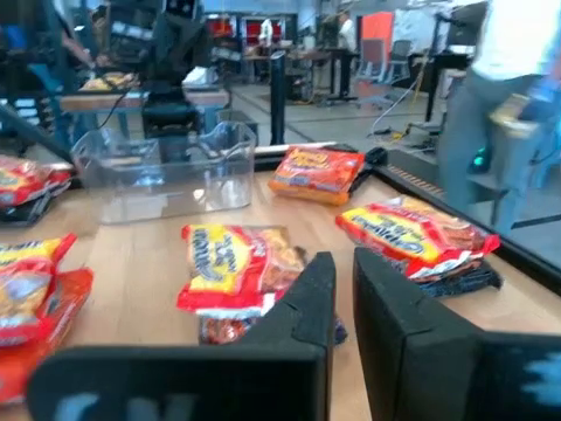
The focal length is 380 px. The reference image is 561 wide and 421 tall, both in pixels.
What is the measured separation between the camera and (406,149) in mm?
3649

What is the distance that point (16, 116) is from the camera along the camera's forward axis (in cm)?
63.6

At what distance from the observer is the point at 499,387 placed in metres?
0.037

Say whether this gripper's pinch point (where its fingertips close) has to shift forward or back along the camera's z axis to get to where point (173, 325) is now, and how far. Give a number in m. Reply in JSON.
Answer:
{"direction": "forward", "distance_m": 0.234}

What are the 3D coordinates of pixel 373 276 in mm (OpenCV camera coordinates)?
(21, 15, 86)

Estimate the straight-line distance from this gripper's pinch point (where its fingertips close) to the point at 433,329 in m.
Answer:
0.048

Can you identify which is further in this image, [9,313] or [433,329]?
[9,313]

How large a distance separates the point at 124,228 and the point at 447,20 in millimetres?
3601

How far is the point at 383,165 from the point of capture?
2.427 ft

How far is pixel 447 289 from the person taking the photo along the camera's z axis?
359mm

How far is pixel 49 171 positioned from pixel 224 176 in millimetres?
281

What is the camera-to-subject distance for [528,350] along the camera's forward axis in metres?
0.034

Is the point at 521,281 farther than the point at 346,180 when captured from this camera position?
No

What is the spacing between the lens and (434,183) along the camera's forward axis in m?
2.876

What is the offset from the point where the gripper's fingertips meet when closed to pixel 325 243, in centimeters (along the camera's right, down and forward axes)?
(4.1, 2.3, 36.4)

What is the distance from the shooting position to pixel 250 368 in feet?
0.116

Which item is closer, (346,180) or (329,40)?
(346,180)

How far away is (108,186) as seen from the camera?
1.660 feet

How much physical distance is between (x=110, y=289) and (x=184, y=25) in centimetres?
33.3

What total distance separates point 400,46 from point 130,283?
496.3cm

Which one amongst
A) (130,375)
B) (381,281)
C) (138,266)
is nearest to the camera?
(130,375)

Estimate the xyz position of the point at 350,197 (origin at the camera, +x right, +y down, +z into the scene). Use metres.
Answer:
(0.113, -0.022, 0.611)

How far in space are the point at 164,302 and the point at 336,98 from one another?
524.6 cm

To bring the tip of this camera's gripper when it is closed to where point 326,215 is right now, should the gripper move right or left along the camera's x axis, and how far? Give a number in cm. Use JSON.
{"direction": "right", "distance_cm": 5.2}

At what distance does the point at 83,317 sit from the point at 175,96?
16.13 inches

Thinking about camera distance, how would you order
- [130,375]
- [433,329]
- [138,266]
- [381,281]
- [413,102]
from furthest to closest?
1. [413,102]
2. [138,266]
3. [381,281]
4. [433,329]
5. [130,375]

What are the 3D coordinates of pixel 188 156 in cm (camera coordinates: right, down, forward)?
(-14.1, -8.4, 59.4)
